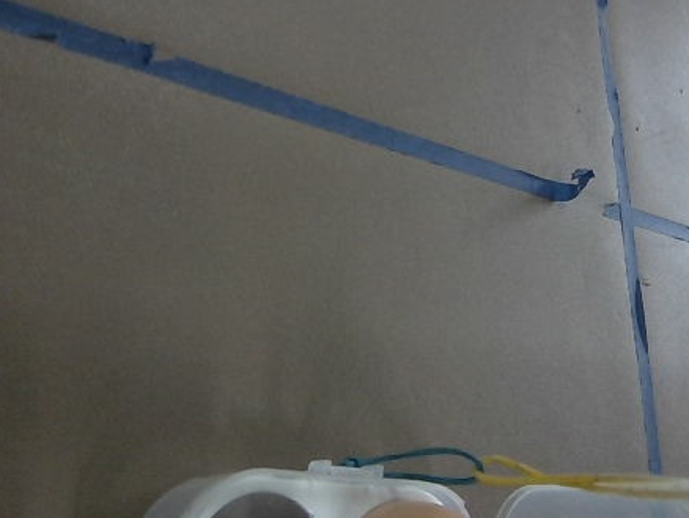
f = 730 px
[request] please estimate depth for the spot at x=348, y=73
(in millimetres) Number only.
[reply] 297
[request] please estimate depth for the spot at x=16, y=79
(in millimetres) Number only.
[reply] 219
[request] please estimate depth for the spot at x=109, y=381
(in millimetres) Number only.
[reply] 216
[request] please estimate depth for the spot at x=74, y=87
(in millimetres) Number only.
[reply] 229
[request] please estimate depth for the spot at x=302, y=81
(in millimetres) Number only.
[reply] 282
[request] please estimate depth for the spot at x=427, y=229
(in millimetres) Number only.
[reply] 303
